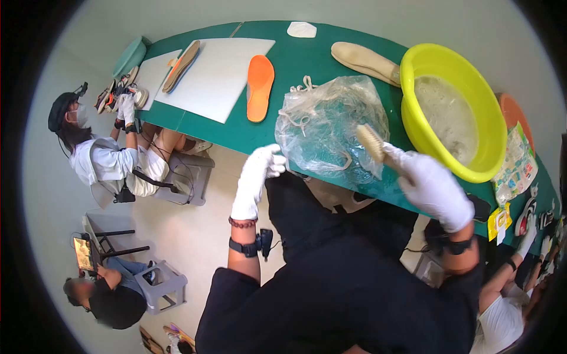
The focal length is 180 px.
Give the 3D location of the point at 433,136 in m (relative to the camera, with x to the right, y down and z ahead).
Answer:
(0.271, -0.078, 0.281)

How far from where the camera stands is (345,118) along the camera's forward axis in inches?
18.70

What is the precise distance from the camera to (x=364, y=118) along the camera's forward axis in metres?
0.468

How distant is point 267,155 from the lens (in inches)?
14.97

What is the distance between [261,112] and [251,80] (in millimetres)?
130

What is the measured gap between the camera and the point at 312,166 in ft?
1.547

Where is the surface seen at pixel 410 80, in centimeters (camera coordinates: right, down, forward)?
(24.1, -20.3, 29.4)

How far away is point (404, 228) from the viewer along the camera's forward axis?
53.9 cm

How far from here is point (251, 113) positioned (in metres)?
0.495

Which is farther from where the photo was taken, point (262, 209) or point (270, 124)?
point (262, 209)

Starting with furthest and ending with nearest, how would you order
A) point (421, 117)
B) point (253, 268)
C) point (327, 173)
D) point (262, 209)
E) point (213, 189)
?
point (213, 189) > point (262, 209) > point (327, 173) > point (253, 268) > point (421, 117)

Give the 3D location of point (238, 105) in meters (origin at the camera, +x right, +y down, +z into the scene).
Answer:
(-0.191, -0.220, 0.525)

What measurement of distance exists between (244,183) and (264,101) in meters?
0.273

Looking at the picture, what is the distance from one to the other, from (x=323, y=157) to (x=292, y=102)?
174 millimetres

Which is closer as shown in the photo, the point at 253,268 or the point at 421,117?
the point at 421,117

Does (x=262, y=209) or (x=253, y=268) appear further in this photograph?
(x=262, y=209)

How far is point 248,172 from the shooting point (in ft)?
1.198

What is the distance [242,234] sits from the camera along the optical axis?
1.160 ft

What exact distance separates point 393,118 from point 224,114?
0.521m

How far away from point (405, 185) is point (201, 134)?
0.588 metres

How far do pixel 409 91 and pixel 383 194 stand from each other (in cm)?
26.8

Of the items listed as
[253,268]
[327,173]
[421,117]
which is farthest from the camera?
[327,173]

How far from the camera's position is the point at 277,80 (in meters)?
0.517
